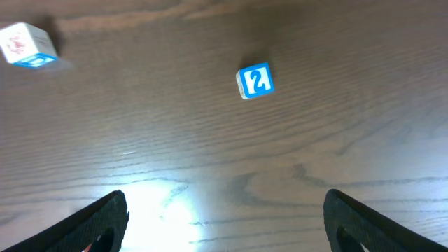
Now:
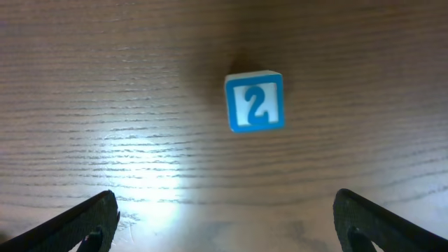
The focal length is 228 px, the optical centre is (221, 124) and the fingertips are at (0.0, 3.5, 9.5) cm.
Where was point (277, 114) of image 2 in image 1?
[269, 84]
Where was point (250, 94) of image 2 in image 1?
[253, 75]
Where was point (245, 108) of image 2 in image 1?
[251, 83]
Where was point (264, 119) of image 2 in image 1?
[263, 88]
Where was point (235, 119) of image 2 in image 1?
[247, 91]
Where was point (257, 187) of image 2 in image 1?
[267, 143]
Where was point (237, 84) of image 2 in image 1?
[245, 71]
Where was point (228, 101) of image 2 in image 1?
[242, 81]
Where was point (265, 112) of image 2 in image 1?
[263, 84]
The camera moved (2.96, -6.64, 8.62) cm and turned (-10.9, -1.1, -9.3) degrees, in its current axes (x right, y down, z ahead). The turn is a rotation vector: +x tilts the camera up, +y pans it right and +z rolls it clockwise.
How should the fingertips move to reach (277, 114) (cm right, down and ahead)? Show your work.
In image 1: (269, 84)
Lens distortion: small
With the camera's turn undone = (269, 84) rotated by (10.9, 1.1, 9.3) degrees = (286, 46)
Parallax in y = 46 - 114 = -68 px
Pixels from centre = 46 - 124 = -78 px
Depth = (focal length * move down - pixels from centre * move ahead) / parallax = (228 * (-6.64) - (-78) * 8.62) / (-68) = (-1513.92 - (-672.36)) / (-68) = -841.56 / (-68) = 12.4 cm
Right of the camera = (x - centre x) * depth / focal length = (277 - 221) * 12.4 / 228 = 3.0 cm
Down from the camera = (y - centre y) * depth / focal length = (114 - 124) * 12.4 / 228 = -0.5 cm
Offset = (right, down, depth) - fingertips = (3.0, -0.5, 12.4) - (0.0, 3.5, 9.5) = (3.0, -4.0, 2.9) cm
Would the fingertips close on that exact spot? no
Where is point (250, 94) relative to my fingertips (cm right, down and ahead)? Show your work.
In image 1: (253, 75)
Lens distortion: small
With the camera's turn undone = (253, 75) rotated by (10.9, 1.1, 9.3) degrees = (271, 34)
Parallax in y = 34 - 94 = -60 px
Pixels from centre = 34 - 124 = -90 px
Depth = (focal length * move down - pixels from centre * move ahead) / parallax = (228 * (-6.64) - (-90) * 8.62) / (-60) = (-1513.92 - (-775.8)) / (-60) = -738.12 / (-60) = 12.3 cm
Right of the camera = (x - centre x) * depth / focal length = (250 - 221) * 12.3 / 228 = 1.6 cm
Down from the camera = (y - centre y) * depth / focal length = (94 - 124) * 12.3 / 228 = -1.6 cm
Offset = (right, down, depth) - fingertips = (1.6, -1.6, 12.3) - (0.0, 3.5, 9.5) = (1.6, -5.1, 2.8) cm
Would the fingertips close on that exact spot? no
